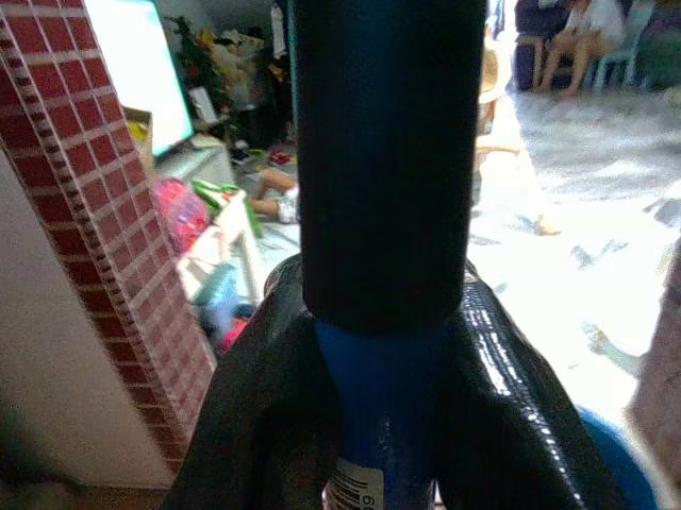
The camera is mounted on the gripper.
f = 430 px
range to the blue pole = 0.06 m
